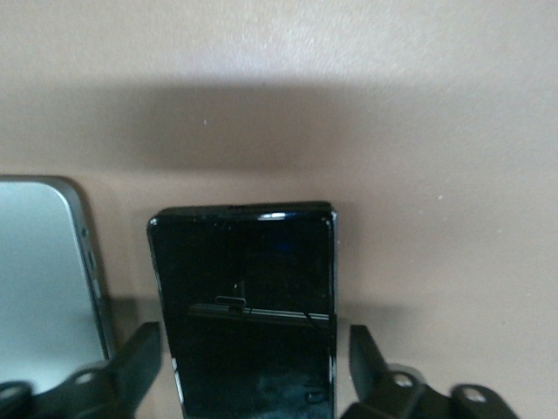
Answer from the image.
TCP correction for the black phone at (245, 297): Left: 3mm, up: 30mm.
